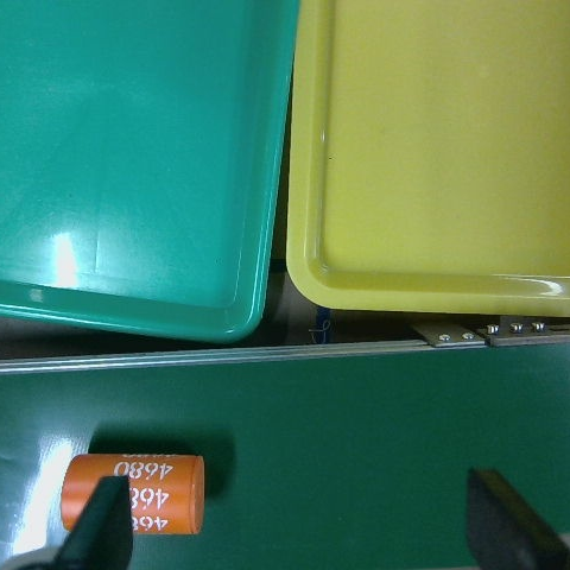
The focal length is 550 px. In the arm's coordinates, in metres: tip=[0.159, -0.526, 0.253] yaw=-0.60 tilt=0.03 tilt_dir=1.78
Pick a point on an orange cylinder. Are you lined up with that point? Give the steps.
Orange cylinder: pixel (165, 481)
Going straight down, the gripper lands at: (281, 348)
Gap right in the image ≈ -0.070 m
Gap up in the image ≈ -0.070 m
Image right, in the arm's axes = (cos(yaw), sin(yaw)) = (cos(-0.60), sin(-0.60)) = (0.825, -0.565)
Image up, in the arm's axes = (-sin(yaw), cos(yaw)) = (0.565, 0.825)
Move = gap right × image right + gap up × image up = -0.070 × (0.825, -0.565) + (-0.070) × (0.565, 0.825) = (-0.097, -0.018) m
New position = tip + move = (0.159, -0.526) + (-0.097, -0.018) = (0.062, -0.544) m
Distance to move = √((-0.097)² + (-0.018)²) = 0.099 m
Lined up (within 0.02 m)? 0.099 ≥ 0.02, so no
